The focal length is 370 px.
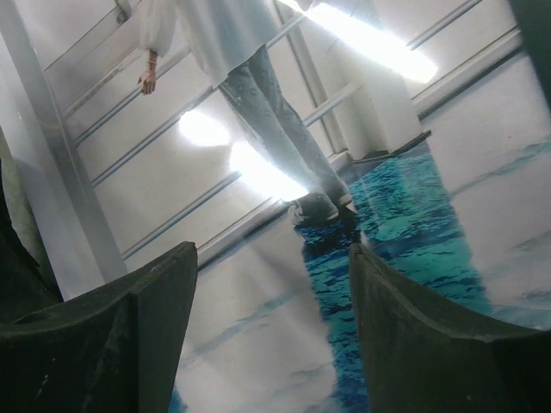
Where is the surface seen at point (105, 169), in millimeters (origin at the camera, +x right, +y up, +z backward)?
(-93, 20, -205)

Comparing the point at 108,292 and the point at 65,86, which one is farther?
the point at 65,86

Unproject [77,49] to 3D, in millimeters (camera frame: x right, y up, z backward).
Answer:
(-105, 83, -199)

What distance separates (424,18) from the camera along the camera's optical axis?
128 millimetres

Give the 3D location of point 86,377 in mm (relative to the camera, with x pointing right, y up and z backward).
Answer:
(-34, -31, -68)

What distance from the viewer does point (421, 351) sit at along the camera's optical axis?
0.069 meters

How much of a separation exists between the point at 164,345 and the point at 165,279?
0.063 ft

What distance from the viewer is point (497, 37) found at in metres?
0.120

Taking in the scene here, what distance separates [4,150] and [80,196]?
0.071 metres

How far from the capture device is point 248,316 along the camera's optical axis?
0.597 ft

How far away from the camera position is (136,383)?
9.1cm

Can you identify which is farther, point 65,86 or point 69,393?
point 65,86

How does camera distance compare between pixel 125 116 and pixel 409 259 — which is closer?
pixel 409 259

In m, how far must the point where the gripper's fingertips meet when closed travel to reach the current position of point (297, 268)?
0.023

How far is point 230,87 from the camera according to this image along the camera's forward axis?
16.5cm

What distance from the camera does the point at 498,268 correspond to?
13.2 centimetres

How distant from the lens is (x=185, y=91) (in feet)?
0.575

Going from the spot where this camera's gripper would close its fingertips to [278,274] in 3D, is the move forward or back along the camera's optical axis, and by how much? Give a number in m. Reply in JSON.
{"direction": "forward", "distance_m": 0.022}

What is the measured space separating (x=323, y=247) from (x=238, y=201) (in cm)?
4.4

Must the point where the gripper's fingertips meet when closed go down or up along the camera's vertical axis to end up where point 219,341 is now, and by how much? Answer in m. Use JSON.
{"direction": "down", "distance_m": 0.051}

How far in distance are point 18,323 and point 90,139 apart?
0.154 meters

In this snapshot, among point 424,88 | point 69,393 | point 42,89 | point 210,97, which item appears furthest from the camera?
point 42,89

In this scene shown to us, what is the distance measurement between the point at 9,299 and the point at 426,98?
22.9cm

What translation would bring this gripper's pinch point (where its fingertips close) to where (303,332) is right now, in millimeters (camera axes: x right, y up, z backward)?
(14, -40, -21)

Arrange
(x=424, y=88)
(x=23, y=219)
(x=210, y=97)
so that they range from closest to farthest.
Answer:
(x=424, y=88), (x=210, y=97), (x=23, y=219)

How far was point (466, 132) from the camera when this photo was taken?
129mm

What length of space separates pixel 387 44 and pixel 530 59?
0.153 ft
